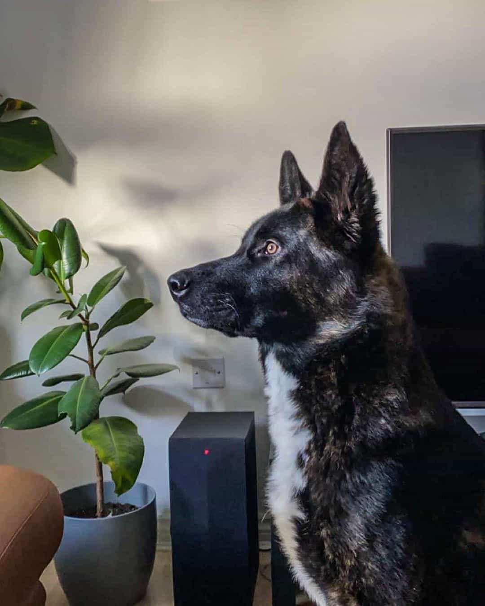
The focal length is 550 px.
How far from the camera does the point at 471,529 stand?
2.94 feet

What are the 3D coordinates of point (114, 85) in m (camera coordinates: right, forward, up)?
(-0.44, 1.89, 0.75)

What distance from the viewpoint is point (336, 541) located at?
94 centimetres

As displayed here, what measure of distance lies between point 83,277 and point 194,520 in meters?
0.94

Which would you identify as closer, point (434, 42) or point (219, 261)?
point (219, 261)

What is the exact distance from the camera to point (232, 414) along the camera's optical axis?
1727 millimetres

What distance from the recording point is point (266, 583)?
176 cm

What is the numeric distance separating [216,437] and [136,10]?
1441mm

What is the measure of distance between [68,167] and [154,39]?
1.73 ft

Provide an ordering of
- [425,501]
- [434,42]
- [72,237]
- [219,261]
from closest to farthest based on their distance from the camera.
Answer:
[425,501] < [219,261] < [72,237] < [434,42]

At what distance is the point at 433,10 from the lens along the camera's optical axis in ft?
5.82

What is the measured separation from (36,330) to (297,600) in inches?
49.5

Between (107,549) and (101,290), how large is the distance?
2.43 ft

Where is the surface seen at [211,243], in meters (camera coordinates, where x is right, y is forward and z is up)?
(-0.11, 1.90, 0.21)

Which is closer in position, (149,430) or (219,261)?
(219,261)

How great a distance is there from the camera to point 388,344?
99cm

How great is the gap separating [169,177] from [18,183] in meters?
0.54

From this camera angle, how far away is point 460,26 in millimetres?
1771

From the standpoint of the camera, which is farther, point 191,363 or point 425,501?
point 191,363

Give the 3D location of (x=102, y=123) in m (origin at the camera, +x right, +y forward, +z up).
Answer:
(-0.49, 1.91, 0.63)

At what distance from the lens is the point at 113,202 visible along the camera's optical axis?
6.32ft

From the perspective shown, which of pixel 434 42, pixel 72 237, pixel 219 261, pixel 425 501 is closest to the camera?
pixel 425 501

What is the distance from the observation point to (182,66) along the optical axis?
6.13 feet
